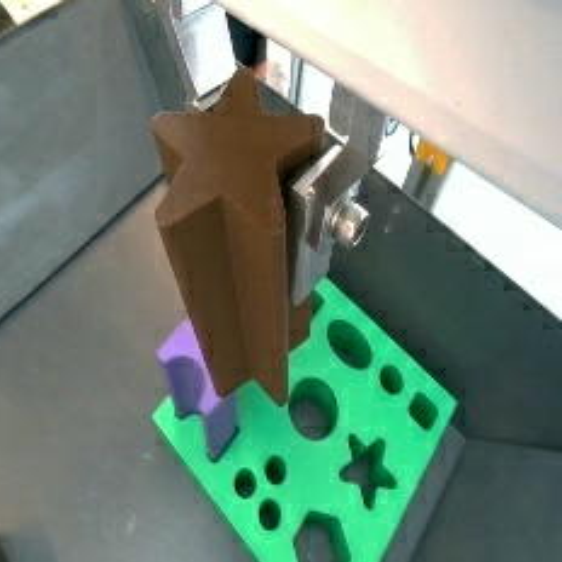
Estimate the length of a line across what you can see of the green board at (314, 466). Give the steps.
Actual span ~ 24.2 cm
Opposite edges: (234, 527), (432, 378)
Apparent span = sqrt((432 - 234)**2 + (527 - 378)**2) = 248 px
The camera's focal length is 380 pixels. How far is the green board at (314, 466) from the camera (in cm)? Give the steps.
Depth = focal length * actual span / apparent span = 380 * 24.2 / 248 = 37.1 cm
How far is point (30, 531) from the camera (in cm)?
39.1
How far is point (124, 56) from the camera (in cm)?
54.8
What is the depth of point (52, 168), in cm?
50.4
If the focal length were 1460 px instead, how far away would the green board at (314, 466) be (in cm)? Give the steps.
Depth = focal length * actual span / apparent span = 1460 * 24.2 / 248 = 142.5 cm
